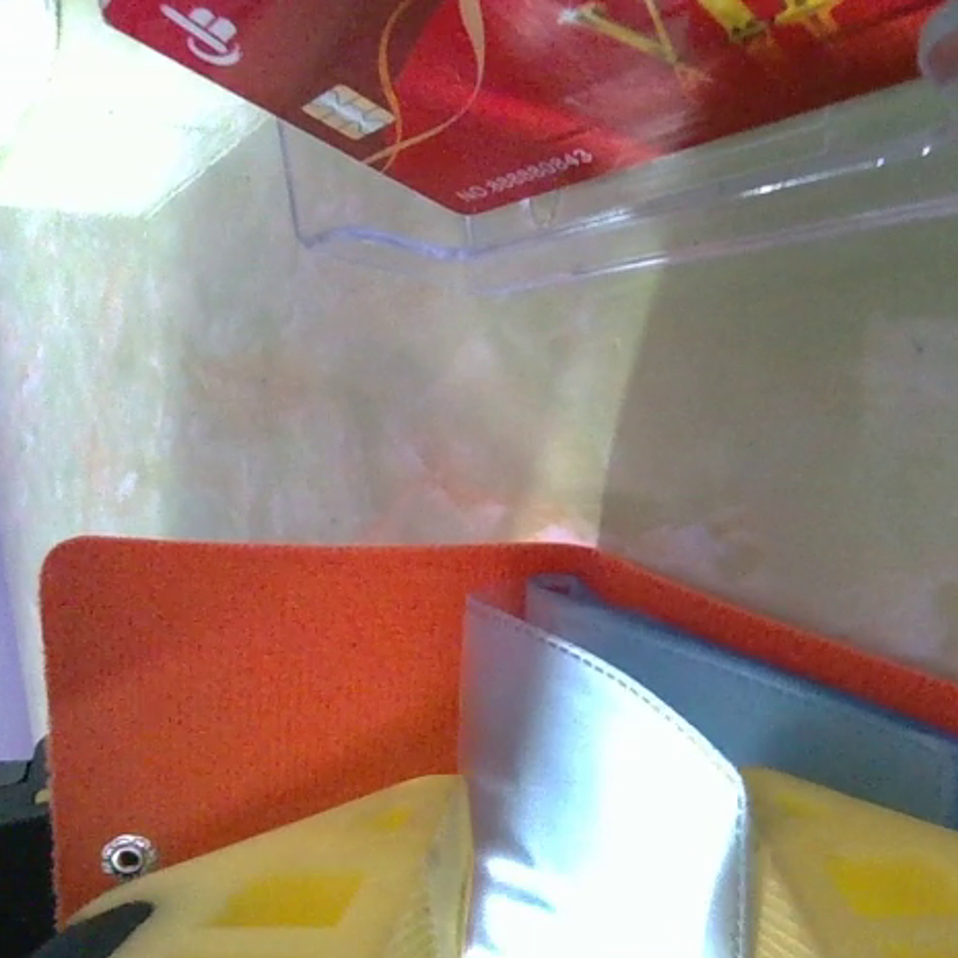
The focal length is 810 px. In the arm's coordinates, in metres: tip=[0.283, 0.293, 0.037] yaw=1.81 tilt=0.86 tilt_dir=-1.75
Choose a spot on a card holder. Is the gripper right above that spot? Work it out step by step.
Card holder: at (264, 668)
Going straight down, the gripper lands at: (702, 755)
Error right in the image ~ -0.052 m
Error up in the image ~ 0.009 m
Image right, in the arm's axes = (cos(yaw), sin(yaw)) = (cos(1.81), sin(1.81)) = (-0.237, 0.972)
Image up, in the arm's axes = (-sin(yaw), cos(yaw)) = (-0.972, -0.237)
Move = error right * image right + error up * image up = -0.052 * (-0.237, 0.972) + 0.009 * (-0.972, -0.237) = (0.004, -0.053) m
New position = tip + move = (0.283, 0.293) + (0.004, -0.053) = (0.287, 0.240) m
Length of the move = sqrt(0.004**2 + (-0.053)**2) = 0.053 m
Lined up (within 0.02 m)? 0.053 >= 0.02, so no
